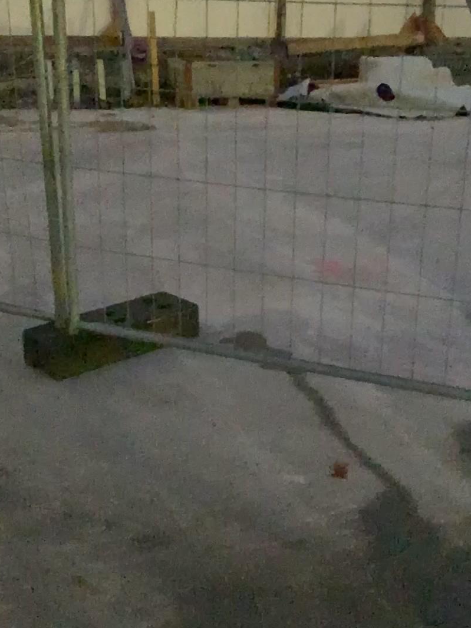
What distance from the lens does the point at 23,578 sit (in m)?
2.33

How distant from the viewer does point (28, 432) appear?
9.96 feet

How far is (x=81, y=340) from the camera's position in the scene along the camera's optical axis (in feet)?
11.8

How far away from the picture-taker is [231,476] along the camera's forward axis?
110 inches

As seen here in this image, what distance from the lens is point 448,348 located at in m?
3.50

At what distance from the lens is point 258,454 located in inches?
115

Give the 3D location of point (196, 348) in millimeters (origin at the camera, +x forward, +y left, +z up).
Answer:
(3635, 150, -135)

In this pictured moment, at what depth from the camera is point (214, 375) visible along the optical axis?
346cm

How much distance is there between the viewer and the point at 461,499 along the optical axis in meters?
2.68

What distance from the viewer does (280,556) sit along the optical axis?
2.42 m

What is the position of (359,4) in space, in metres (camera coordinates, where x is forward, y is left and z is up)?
(2.73, -0.37, 0.92)

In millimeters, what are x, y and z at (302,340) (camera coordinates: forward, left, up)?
(3362, -242, -93)
